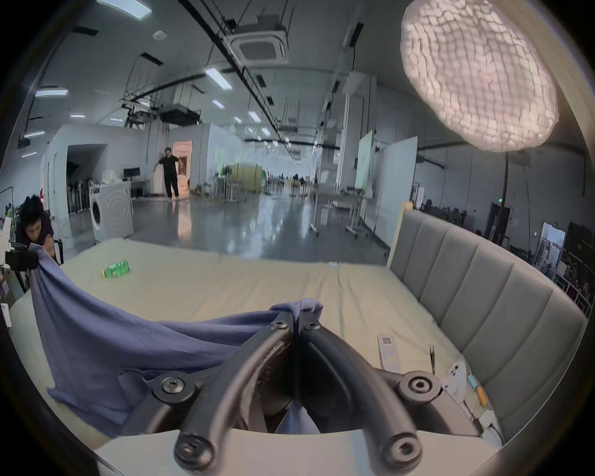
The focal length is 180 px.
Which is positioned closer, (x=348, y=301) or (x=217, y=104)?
(x=348, y=301)

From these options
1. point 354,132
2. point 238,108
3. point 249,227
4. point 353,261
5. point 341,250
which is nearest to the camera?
point 353,261

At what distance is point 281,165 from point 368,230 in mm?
4546

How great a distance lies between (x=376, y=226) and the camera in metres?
3.216

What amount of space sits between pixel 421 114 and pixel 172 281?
341.14 inches

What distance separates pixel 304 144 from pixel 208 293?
699.0 cm

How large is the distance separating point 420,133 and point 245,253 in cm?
828.6

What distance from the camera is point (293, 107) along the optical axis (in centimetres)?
614.4

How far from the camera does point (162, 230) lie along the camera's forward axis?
8.166 ft

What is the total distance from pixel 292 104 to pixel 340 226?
19.303 feet

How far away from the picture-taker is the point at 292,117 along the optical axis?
6.612 m

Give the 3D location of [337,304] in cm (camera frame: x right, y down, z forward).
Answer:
(14.8, 24.8, 62.4)

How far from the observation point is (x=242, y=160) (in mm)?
6629

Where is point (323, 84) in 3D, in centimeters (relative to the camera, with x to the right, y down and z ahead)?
(92.9, -549.5, 468.5)

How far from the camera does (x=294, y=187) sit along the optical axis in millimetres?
6499

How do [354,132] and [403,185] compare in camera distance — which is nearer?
[403,185]

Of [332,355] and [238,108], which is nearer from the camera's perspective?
[332,355]

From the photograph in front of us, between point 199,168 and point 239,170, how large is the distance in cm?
168.3

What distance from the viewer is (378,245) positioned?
111.72 inches

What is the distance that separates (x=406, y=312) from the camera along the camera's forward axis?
1.864ft

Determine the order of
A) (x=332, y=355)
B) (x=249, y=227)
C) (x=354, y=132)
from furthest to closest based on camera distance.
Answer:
1. (x=354, y=132)
2. (x=249, y=227)
3. (x=332, y=355)

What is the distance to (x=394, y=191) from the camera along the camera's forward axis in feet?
8.467

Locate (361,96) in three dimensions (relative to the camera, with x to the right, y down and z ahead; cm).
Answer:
(211.5, -472.5, 437.2)
